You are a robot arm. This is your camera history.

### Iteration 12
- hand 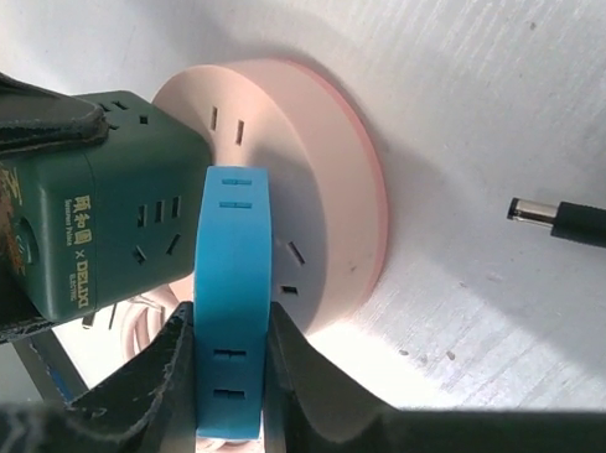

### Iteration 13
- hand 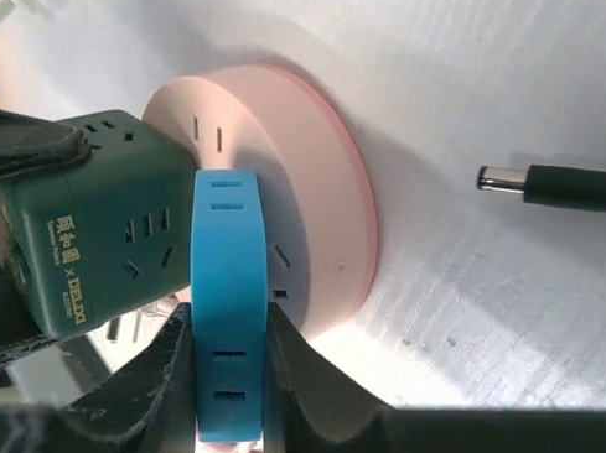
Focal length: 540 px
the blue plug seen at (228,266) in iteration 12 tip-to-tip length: 7.0 centimetres.
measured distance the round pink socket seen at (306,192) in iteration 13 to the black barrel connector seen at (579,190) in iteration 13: 6.3 centimetres.
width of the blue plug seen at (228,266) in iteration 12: 1.6 centimetres.
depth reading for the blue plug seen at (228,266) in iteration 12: 11.4 centimetres.
